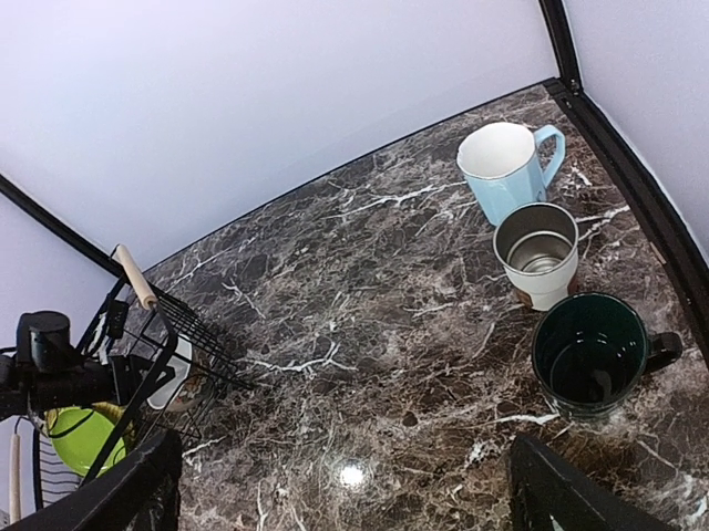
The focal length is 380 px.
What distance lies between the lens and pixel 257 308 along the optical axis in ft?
1.927

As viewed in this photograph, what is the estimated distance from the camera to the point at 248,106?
0.614 m

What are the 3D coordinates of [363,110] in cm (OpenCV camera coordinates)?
(3.4, -27.0, 61.9)

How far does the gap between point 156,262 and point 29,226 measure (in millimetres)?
390

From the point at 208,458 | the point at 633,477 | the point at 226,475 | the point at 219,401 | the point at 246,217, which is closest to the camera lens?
the point at 633,477

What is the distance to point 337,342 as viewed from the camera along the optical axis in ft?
1.527

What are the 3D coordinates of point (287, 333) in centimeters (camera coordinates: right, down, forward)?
(-7.9, 9.4, 52.0)

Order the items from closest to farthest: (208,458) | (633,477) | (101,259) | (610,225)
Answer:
(633,477), (610,225), (208,458), (101,259)

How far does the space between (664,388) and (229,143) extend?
2.438 feet

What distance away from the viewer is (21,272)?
0.722m

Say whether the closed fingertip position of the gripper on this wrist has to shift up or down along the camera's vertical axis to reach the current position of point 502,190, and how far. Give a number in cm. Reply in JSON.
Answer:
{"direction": "up", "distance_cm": 12.2}

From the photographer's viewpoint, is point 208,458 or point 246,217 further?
point 246,217

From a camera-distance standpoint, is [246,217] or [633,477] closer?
[633,477]

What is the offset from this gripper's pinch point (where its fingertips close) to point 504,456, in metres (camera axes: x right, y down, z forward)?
(0.141, 0.117, 0.193)

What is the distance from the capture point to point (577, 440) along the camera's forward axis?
25.8 centimetres

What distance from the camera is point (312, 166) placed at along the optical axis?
717 millimetres

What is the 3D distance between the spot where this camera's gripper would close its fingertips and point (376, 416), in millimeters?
308

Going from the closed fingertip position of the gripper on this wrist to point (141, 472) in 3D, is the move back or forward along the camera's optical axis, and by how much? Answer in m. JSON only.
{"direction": "back", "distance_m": 0.023}

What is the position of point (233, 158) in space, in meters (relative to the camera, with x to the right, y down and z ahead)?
(-0.218, -0.210, 0.703)

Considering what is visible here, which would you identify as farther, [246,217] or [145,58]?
[246,217]

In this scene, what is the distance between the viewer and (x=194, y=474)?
466mm

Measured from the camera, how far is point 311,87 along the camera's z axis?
0.587 meters

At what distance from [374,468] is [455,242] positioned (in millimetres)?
275

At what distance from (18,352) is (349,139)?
2.028 ft

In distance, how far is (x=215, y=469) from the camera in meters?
0.450

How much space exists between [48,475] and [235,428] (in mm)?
611

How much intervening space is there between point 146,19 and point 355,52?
1.150ft
